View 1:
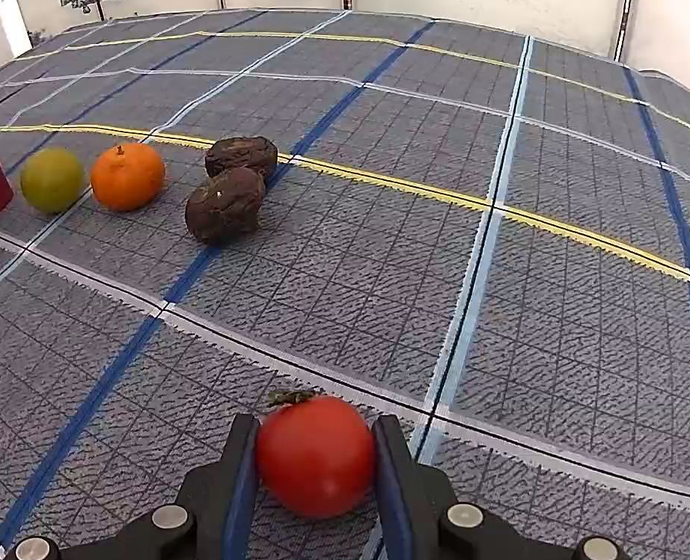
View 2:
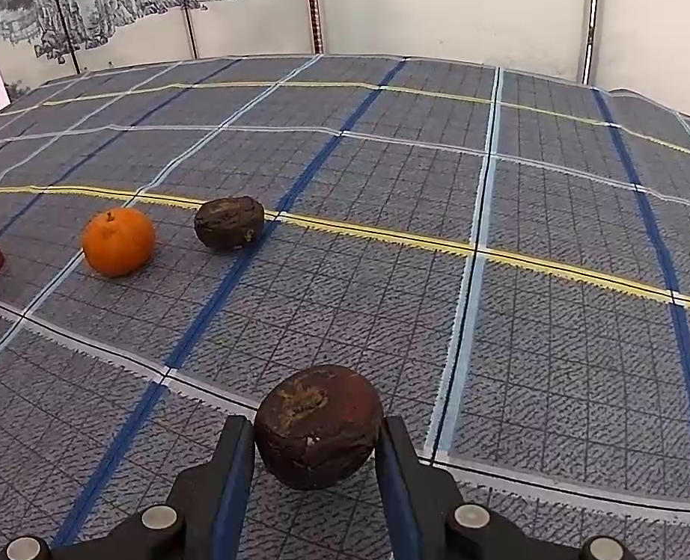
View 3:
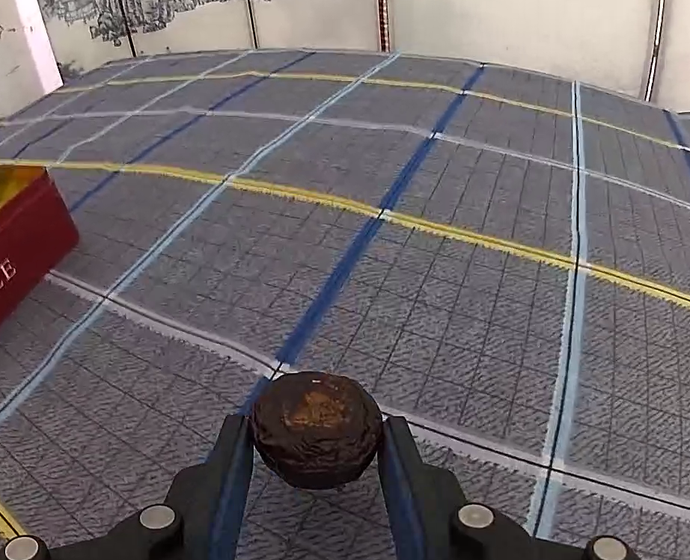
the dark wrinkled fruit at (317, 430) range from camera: 10.8cm
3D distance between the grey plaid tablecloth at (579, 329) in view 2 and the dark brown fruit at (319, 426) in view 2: 12.4cm
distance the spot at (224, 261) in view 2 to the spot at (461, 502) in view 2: 16.6cm
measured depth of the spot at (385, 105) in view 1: 27.6cm
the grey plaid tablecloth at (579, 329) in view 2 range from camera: 17.2cm
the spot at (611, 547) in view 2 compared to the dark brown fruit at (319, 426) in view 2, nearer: the spot at (611, 547) in view 2
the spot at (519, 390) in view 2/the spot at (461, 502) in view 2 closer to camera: the spot at (461, 502) in view 2
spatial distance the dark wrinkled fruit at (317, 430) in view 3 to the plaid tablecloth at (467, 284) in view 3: 11.2cm
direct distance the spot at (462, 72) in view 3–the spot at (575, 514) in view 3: 43.0cm
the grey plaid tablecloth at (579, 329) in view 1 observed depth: 15.3cm
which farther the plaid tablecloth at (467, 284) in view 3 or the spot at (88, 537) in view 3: the plaid tablecloth at (467, 284) in view 3
